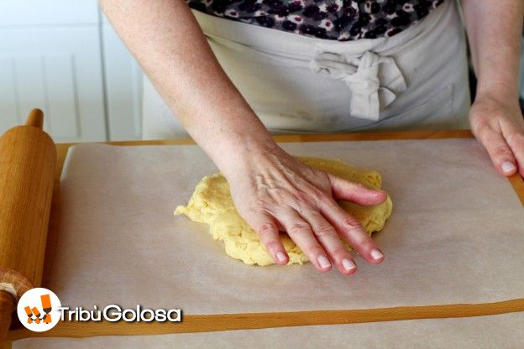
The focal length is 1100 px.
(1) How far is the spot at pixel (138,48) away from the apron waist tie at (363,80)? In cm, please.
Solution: about 26.5 cm
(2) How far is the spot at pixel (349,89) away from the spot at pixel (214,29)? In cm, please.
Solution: about 16.6 cm
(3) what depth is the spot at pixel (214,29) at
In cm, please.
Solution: about 122.7 cm
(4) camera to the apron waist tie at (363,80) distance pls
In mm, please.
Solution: about 1224 mm
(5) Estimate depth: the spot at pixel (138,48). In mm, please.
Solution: about 1105 mm
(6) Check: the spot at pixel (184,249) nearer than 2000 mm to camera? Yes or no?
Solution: yes
